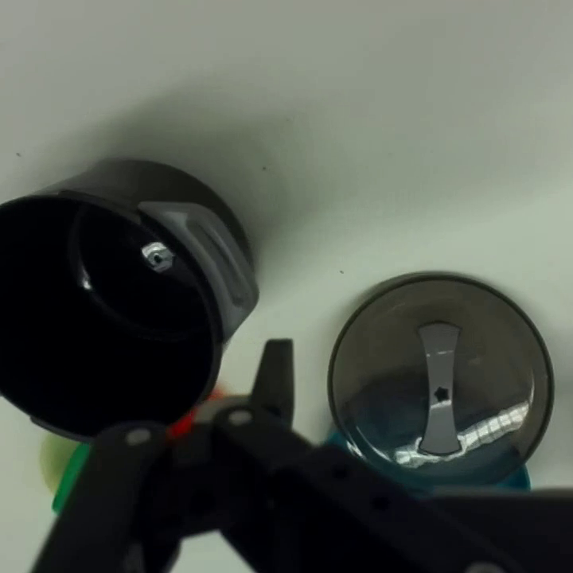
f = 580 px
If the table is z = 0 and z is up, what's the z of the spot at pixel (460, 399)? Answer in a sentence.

Its height is 2.0 cm.

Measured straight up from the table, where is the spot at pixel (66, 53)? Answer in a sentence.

Its height is 0.0 cm.

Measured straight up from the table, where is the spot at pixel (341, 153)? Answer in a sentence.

It's 0.0 cm up.

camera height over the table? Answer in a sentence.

The camera is at 28.3 cm.

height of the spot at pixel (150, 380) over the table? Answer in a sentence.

Its height is 4.4 cm.

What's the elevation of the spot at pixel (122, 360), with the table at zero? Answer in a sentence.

It's 3.1 cm up.

